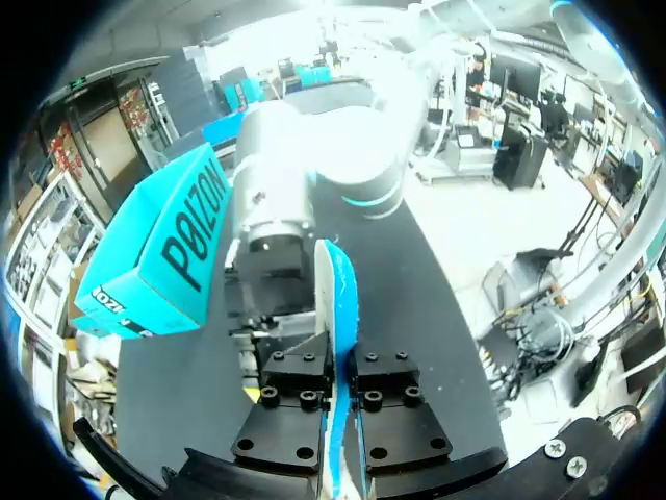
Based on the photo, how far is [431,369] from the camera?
230mm

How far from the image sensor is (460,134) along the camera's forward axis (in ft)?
4.573

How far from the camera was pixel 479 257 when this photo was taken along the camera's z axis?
1.201 metres

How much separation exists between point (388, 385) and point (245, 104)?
1859 millimetres

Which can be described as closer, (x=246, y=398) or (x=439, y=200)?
(x=246, y=398)

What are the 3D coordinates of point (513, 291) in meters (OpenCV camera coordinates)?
(0.729, 0.145, 0.705)

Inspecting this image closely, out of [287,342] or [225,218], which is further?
[225,218]

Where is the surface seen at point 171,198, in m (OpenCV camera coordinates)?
(-0.277, -0.095, 0.274)

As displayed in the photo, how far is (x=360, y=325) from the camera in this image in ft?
0.917

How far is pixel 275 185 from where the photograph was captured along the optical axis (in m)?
0.219

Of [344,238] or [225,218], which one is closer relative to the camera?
[344,238]

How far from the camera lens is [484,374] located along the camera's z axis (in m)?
0.211

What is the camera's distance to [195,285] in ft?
0.988

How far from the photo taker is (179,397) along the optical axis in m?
0.214

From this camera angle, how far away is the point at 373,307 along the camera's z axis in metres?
0.295

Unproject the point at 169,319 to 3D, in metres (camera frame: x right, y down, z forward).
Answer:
(-0.259, 0.095, 0.250)

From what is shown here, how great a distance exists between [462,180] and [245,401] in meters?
2.087

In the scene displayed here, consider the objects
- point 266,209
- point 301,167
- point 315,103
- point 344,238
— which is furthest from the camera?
point 315,103

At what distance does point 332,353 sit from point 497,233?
1.697 meters

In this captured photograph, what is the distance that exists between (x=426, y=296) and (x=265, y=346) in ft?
0.753

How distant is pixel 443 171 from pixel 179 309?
1988mm

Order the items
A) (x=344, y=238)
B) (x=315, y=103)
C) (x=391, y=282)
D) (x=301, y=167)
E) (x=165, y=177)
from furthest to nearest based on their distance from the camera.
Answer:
(x=315, y=103)
(x=165, y=177)
(x=344, y=238)
(x=391, y=282)
(x=301, y=167)

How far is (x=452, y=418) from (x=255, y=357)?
0.246 meters
